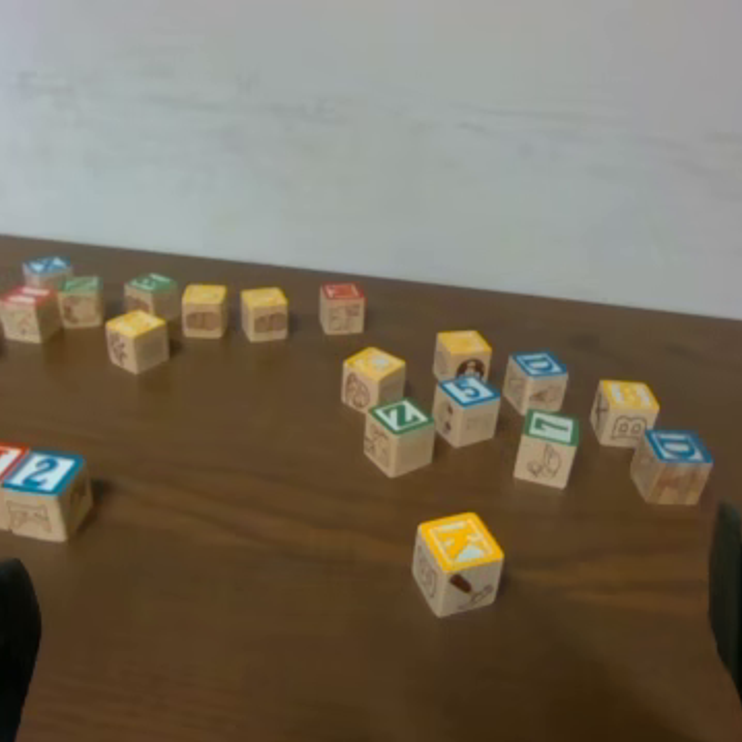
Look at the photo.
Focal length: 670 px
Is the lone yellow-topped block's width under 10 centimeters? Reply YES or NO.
YES.

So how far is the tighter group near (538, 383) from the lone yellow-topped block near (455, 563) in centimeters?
17.5 centimeters.

